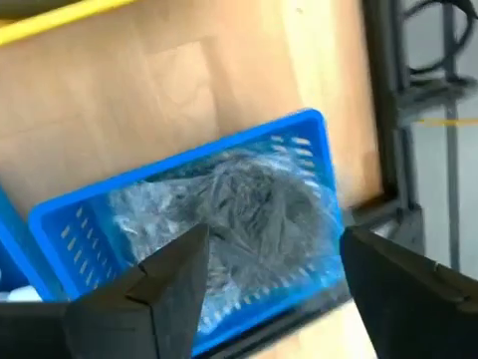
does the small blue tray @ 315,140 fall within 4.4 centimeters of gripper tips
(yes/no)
no

